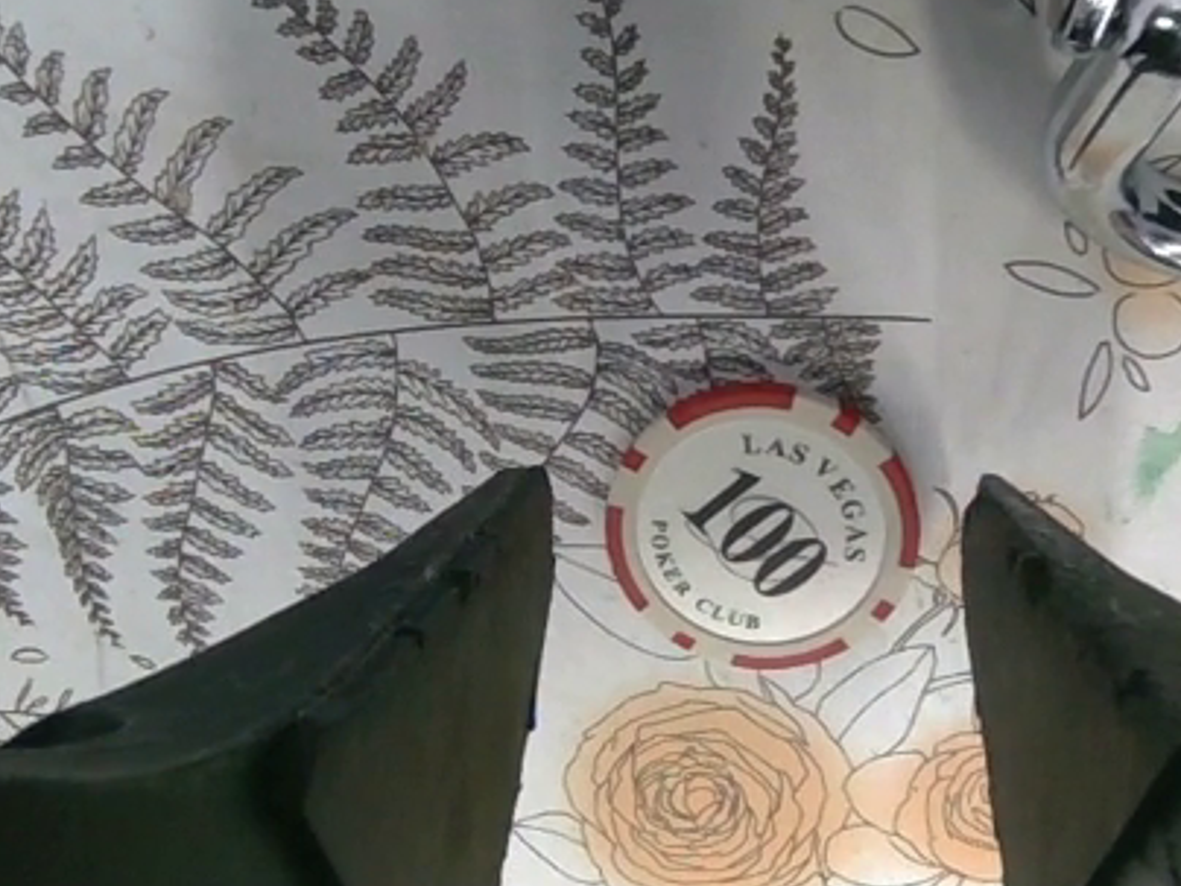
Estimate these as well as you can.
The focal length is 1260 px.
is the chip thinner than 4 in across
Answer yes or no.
yes

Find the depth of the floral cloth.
5.9 in

